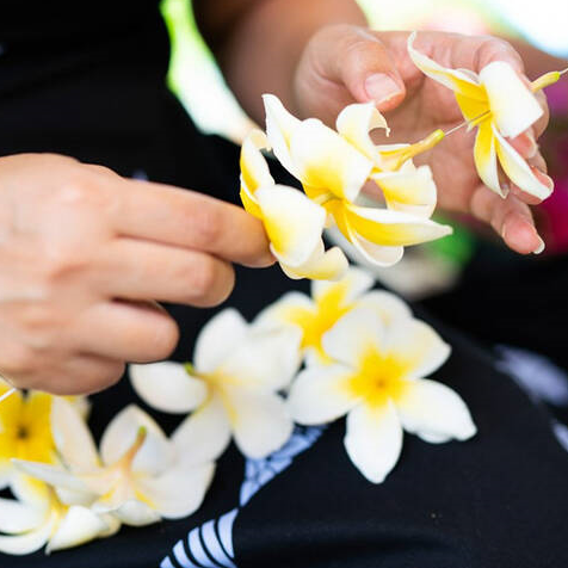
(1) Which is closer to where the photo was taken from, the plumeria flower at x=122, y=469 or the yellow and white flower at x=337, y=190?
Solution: yellow and white flower
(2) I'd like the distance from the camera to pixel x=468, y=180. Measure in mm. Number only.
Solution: 495
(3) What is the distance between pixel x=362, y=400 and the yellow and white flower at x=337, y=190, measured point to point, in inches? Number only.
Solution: 4.3
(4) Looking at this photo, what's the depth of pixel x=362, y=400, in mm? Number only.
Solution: 489
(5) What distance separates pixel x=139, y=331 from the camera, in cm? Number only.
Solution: 40.1
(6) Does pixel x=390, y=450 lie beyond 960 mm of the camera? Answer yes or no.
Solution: No
